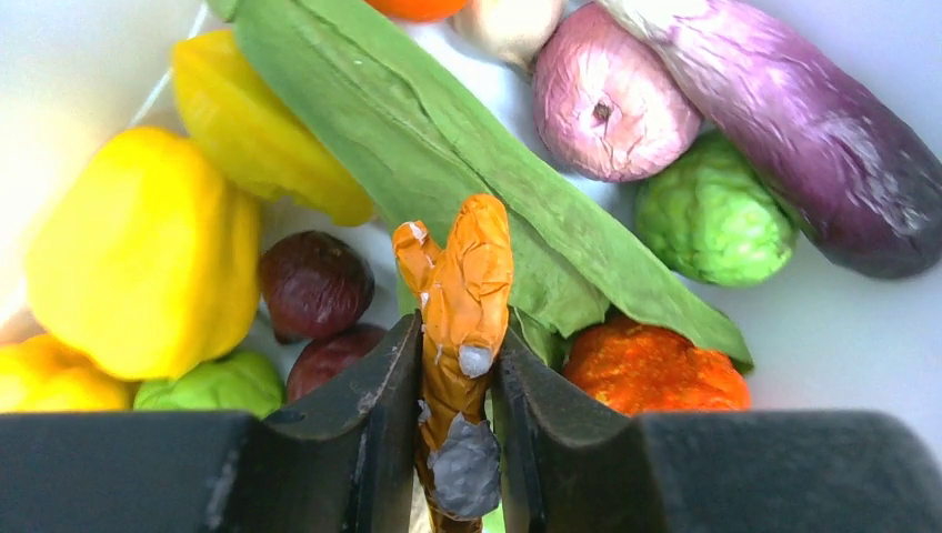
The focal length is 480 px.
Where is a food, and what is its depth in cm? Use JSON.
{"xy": [142, 265], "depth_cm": 16.7}
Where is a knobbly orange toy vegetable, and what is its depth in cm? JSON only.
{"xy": [635, 365], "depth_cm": 18.9}
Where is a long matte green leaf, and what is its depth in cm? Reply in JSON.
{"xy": [393, 116], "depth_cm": 14.8}
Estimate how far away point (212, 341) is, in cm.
19.1
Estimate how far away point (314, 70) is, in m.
0.145
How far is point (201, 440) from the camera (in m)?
0.035
